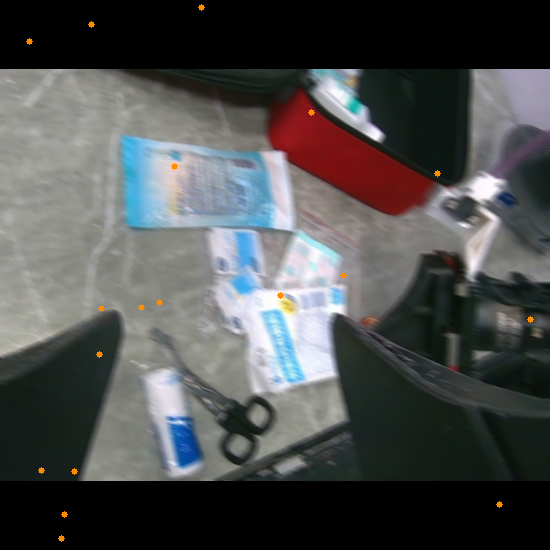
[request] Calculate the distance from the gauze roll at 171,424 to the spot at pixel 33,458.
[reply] 216 millimeters
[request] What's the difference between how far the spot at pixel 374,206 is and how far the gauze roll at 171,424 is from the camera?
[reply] 202 millimeters
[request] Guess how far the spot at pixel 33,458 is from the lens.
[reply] 82 millimeters
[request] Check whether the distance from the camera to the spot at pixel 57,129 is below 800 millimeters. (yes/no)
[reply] yes
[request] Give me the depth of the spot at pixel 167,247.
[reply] 346 millimeters
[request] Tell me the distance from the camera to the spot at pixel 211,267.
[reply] 363 millimeters
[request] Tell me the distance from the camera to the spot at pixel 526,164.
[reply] 593 millimeters
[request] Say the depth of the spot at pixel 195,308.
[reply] 345 millimeters
